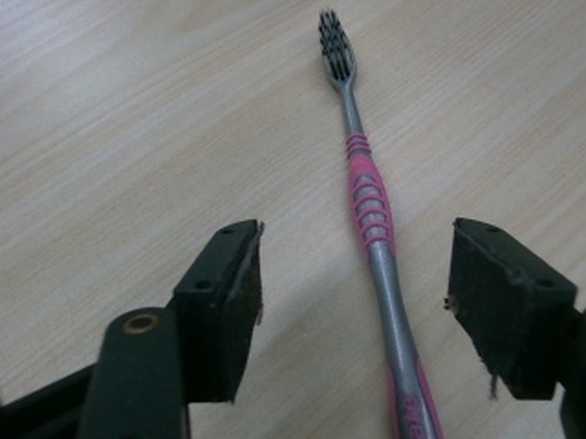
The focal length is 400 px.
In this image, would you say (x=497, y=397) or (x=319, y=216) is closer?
(x=497, y=397)

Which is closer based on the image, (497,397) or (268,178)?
(497,397)

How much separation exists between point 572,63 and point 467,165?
0.246ft

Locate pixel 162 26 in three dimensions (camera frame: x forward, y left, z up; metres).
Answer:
(0.186, 0.059, 0.088)

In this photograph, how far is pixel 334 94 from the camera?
166 millimetres

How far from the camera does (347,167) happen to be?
15.1 centimetres

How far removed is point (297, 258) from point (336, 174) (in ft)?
0.12

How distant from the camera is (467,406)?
0.12 metres

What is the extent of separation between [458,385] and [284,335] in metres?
0.06

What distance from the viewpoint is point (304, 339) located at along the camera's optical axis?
0.13m

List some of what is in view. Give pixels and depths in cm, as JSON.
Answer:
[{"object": "toothbrush", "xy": [372, 205], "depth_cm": 13.2}]

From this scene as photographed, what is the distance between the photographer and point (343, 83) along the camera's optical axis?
0.529ft

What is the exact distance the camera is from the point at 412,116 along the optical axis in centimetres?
15.9

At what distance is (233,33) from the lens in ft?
0.60

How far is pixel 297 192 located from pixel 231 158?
0.03 metres

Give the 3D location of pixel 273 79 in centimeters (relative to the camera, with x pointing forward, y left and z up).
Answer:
(17.0, 0.8, 6.0)

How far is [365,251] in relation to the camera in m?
0.13

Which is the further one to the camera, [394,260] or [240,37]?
[240,37]
